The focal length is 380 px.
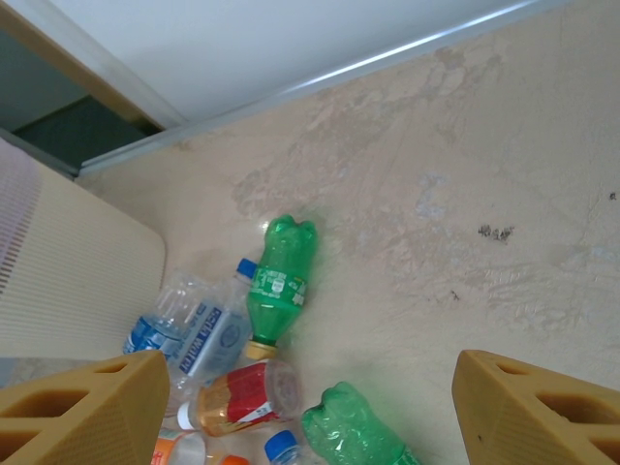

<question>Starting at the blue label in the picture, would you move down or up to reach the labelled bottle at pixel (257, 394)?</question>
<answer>down</answer>
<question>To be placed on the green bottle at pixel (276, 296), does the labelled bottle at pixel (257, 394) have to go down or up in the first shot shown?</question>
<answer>up</answer>
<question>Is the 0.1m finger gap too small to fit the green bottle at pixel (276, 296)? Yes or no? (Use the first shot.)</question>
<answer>no</answer>
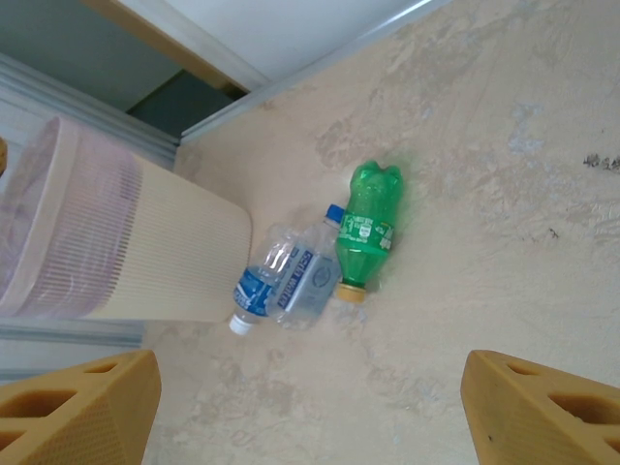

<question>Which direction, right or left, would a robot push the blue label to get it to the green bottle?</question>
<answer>right</answer>
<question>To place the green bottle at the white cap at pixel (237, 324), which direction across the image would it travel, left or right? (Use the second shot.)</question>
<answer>left</answer>
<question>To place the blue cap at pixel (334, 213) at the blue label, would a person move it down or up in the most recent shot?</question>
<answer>down</answer>
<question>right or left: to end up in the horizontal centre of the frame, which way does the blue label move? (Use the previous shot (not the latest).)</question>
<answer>right</answer>
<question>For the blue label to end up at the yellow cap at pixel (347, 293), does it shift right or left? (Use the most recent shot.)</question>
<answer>right</answer>
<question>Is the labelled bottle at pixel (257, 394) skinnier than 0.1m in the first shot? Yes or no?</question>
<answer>yes</answer>
